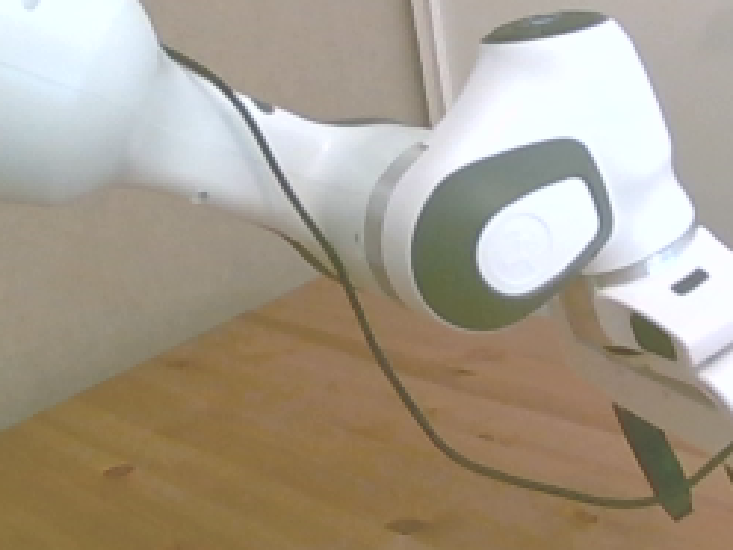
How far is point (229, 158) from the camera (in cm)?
58.8
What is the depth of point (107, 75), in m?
0.44
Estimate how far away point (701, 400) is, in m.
0.61
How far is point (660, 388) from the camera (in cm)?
65.1
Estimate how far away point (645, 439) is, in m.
0.72
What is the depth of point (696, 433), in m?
0.64
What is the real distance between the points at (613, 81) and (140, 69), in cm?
23.2
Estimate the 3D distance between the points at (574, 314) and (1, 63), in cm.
33.6
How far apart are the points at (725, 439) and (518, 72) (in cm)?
22.4
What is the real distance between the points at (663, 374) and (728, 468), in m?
0.06
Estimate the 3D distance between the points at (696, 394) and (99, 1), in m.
0.37
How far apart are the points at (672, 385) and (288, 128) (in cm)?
25.1
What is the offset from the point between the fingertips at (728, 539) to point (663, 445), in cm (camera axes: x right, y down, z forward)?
-3.8, -5.4, 1.7
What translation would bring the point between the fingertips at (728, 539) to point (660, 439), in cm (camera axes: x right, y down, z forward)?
-4.0, -5.8, 1.6
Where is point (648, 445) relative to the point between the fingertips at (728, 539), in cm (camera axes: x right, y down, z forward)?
-4.8, -5.5, 1.2
